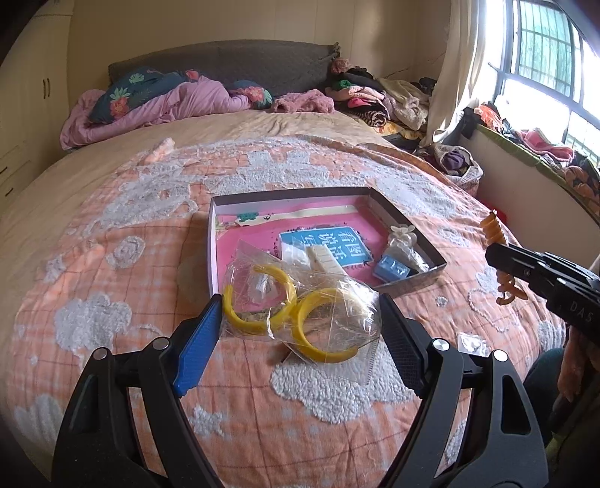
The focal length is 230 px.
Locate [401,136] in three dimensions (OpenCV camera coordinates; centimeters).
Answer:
(78.8, -79.2, 154.0)

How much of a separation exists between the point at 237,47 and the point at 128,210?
187.3 cm

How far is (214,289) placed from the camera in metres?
0.23

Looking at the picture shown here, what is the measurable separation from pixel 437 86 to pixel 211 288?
2081mm

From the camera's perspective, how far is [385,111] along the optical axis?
57.60 inches

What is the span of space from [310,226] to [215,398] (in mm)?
278

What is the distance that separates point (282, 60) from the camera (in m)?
1.53

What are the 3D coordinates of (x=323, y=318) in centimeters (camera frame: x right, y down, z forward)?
(1.1, 3.7, 10.4)

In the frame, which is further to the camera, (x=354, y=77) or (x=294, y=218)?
(x=354, y=77)

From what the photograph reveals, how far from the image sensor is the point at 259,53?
146.3 cm

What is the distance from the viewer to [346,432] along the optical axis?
0.15m

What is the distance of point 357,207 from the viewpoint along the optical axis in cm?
43.8

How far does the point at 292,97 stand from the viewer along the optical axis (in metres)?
1.34

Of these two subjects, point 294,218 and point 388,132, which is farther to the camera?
point 388,132

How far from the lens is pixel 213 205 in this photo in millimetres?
347

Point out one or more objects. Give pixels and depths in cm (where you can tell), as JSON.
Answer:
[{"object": "small clear packet", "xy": [473, 344]}, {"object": "dark shallow box", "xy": [427, 246], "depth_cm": 31.3}]

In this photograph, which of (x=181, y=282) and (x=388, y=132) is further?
(x=388, y=132)

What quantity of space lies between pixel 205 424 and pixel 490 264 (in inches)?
10.67
